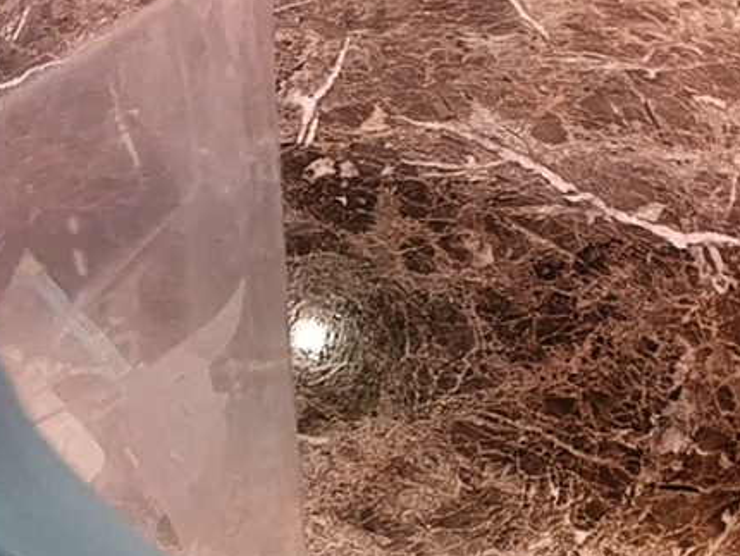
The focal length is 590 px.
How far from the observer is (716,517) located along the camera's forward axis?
0.189 meters

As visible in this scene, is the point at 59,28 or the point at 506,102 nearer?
the point at 506,102

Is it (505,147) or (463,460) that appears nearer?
(463,460)

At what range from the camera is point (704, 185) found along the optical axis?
0.747 ft

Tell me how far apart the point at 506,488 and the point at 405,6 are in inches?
9.87

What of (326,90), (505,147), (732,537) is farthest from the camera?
(326,90)

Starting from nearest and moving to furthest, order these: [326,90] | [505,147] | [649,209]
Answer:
[649,209] < [505,147] < [326,90]

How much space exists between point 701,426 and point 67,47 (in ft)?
1.574

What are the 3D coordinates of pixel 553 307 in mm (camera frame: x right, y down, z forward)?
(75, 11, 234)

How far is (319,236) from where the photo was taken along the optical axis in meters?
0.277

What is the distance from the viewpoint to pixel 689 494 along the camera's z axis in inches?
7.68

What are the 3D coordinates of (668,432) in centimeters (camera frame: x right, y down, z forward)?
(11.7, 5.9, 20.5)

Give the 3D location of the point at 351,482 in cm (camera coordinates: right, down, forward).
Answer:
(-0.8, 8.6, 23.8)

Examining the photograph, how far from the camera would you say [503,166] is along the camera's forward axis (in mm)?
259

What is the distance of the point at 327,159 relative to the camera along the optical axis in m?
0.288

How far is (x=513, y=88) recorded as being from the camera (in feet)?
0.881

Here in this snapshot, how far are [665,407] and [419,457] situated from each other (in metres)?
0.102

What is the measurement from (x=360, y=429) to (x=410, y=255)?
78 millimetres

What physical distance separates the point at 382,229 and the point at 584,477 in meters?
0.138

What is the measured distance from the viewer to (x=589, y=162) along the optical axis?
0.810 ft

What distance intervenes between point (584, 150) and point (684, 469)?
0.142 metres

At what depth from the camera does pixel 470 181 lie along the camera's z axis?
0.857 ft

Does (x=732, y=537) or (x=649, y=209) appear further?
(x=649, y=209)
